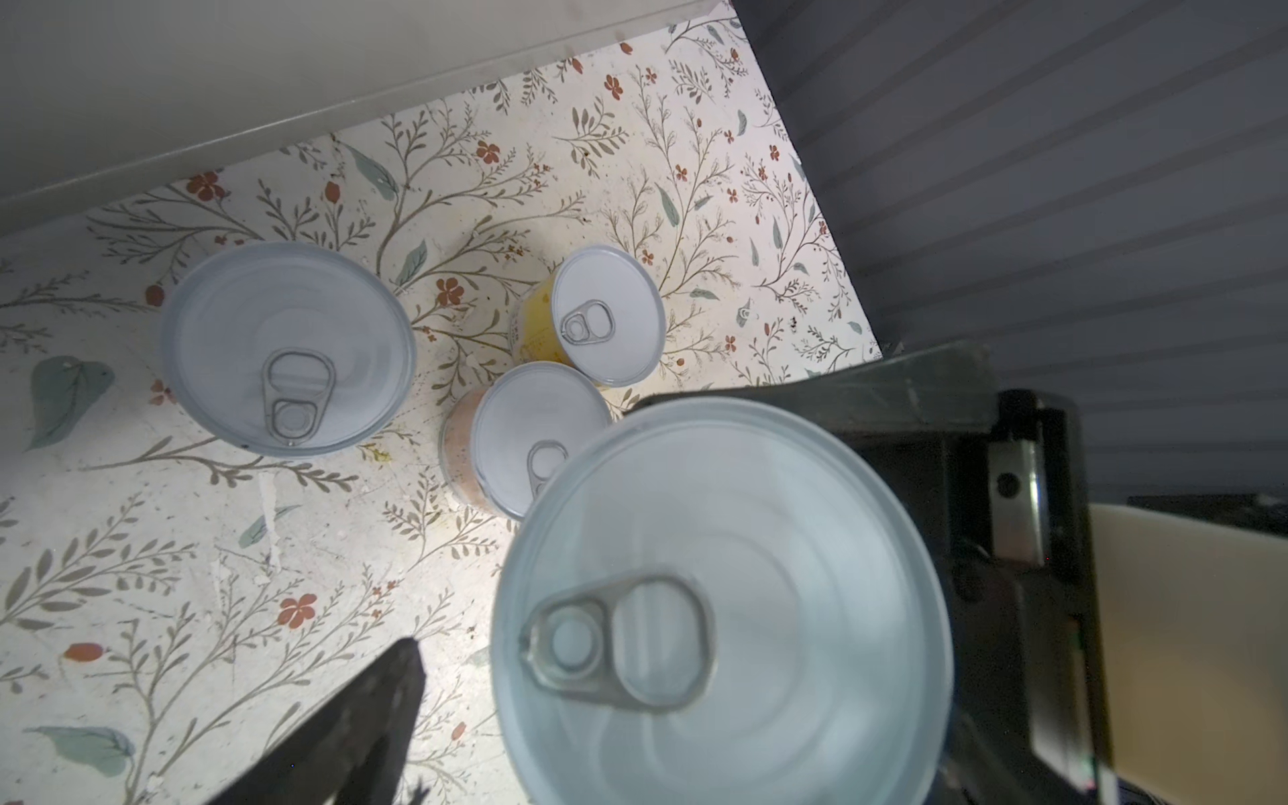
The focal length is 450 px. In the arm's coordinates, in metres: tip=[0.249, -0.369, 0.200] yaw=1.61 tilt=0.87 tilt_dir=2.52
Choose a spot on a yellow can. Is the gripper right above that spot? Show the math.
Yellow can: at (587, 320)
Going straight down, the gripper lands at: (433, 562)
Error right in the image ≈ 0.055 m
Error up in the image ≈ 0.118 m
Image right, in the arm's axes = (cos(yaw), sin(yaw)) = (cos(1.61), sin(1.61)) = (-0.039, 0.999)
Image up, in the arm's axes = (-sin(yaw), cos(yaw)) = (-0.999, -0.039)
Move = error right × image right + error up × image up = 0.055 × (-0.039, 0.999) + 0.118 × (-0.999, -0.039) = (-0.120, 0.050) m
Goal = tip + move = (0.249, -0.369) + (-0.120, 0.050) = (0.129, -0.319) m
Distance to move = √((-0.120)² + 0.050²) = 0.130 m
Lined up (within 0.02 m)? 0.130 ≥ 0.02, so no
